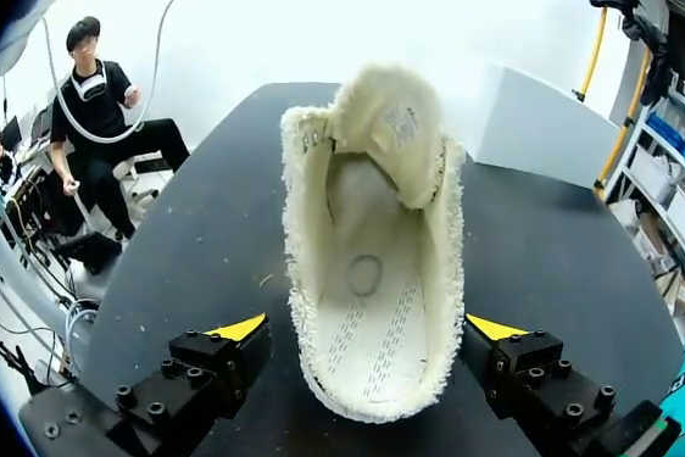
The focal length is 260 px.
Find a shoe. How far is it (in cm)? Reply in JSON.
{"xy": [373, 246], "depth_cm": 17.3}
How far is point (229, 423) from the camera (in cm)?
9.2
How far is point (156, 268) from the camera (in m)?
0.150
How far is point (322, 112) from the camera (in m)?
0.128
